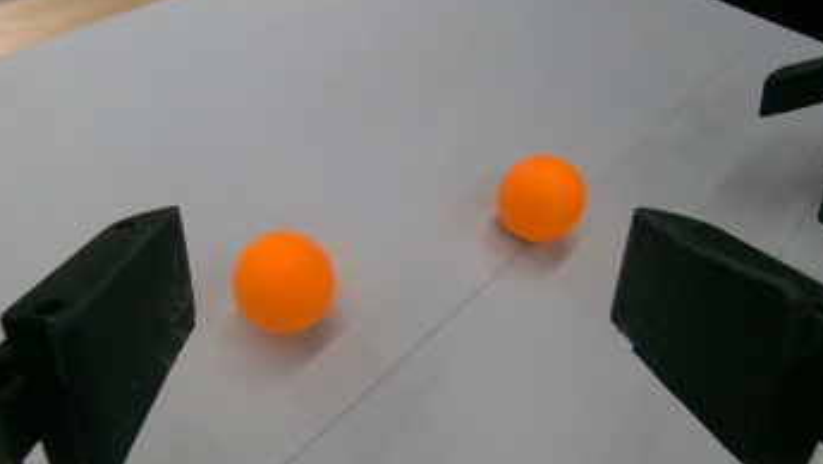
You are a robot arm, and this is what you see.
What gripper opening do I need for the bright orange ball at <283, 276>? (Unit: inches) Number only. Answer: 1.5
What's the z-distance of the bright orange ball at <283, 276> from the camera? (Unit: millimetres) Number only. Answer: 189
